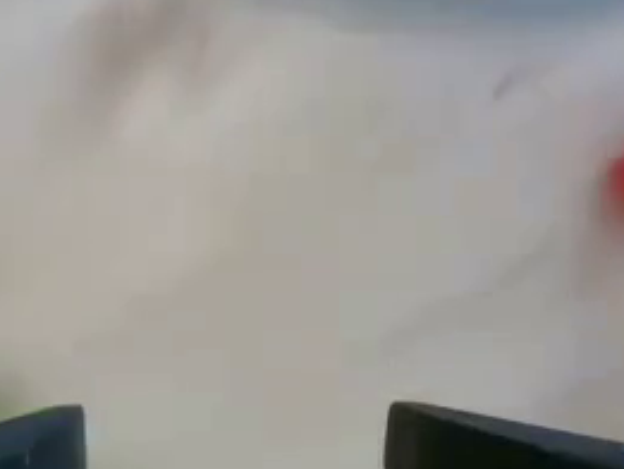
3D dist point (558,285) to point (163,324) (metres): 0.13
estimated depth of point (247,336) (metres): 0.26
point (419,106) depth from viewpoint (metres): 0.27
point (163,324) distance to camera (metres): 0.25
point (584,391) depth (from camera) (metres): 0.27
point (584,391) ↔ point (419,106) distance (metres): 0.11
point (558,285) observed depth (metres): 0.27
